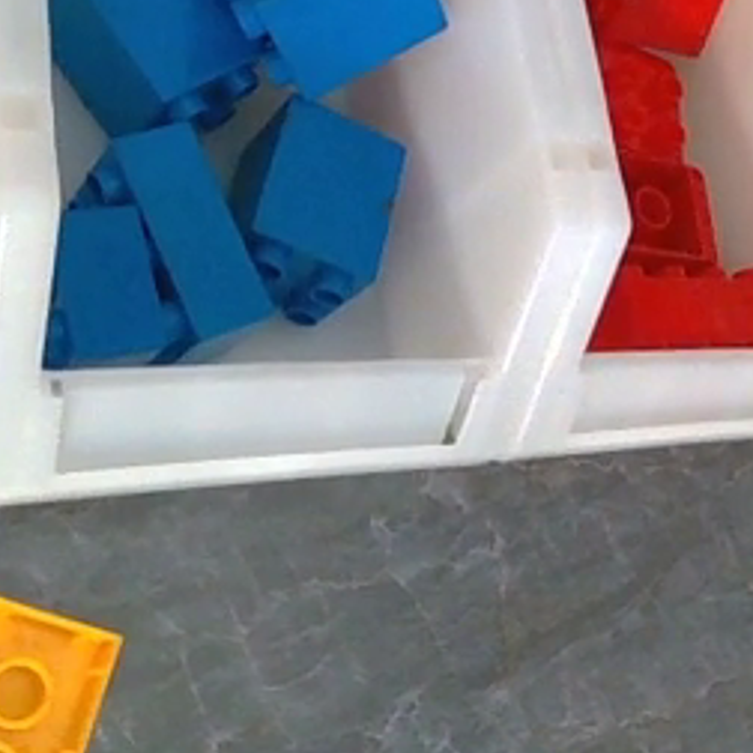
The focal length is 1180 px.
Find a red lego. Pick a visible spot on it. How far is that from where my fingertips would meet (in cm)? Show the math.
Where the fingertips would meet: pixel (484, 748), depth ≈ 9.4 cm
Red lego: pixel (640, 85), depth ≈ 35.9 cm
Forward = object depth - fingertip depth = 35.9 - 9.4 = 26.5 cm
Right of the fingertips ≈ 5.1 cm
Down from the fingertips ≈ -10.4 cm
Straight-line distance = √(forward² + right² + down²) = √(26.5² + 5.1² + (-10.4)²) = 28.9 cm
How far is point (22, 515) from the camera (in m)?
0.249
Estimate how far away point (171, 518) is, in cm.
26.6
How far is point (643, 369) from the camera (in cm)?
29.0
